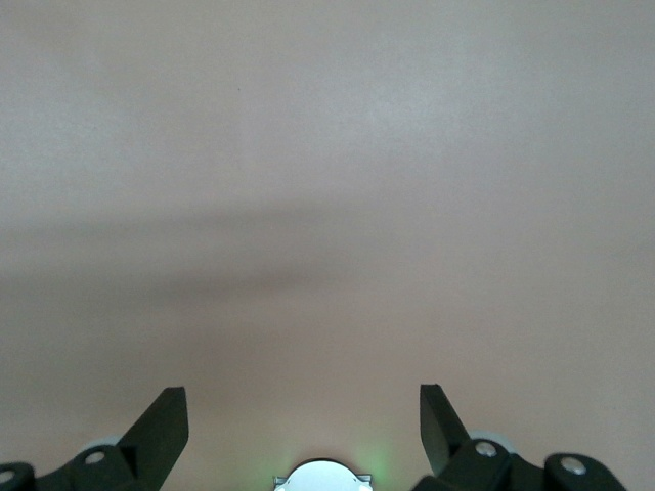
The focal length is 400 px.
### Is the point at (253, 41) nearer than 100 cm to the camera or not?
yes

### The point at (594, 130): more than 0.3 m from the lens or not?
yes

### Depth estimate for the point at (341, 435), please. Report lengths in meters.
0.744 m

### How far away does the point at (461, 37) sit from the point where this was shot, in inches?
22.4 in

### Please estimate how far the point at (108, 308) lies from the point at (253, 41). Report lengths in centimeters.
50.5 cm

